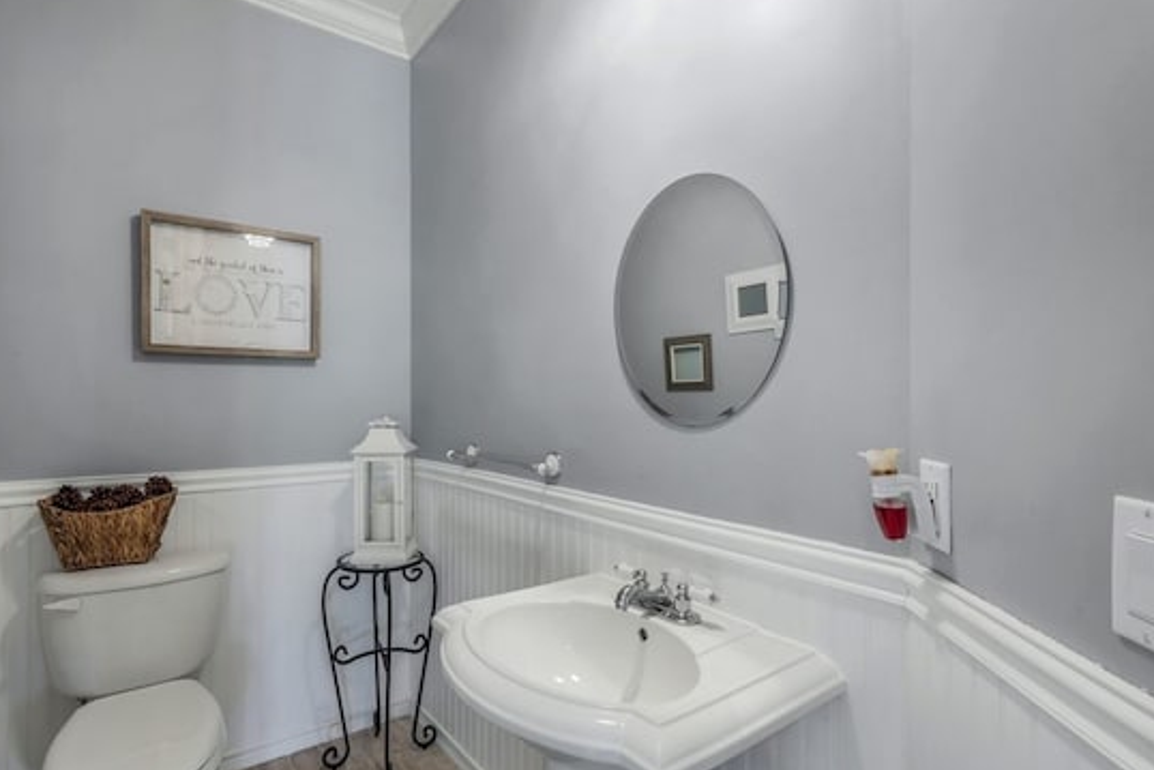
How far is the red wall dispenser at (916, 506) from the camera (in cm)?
73.7
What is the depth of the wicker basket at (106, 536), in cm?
147.9
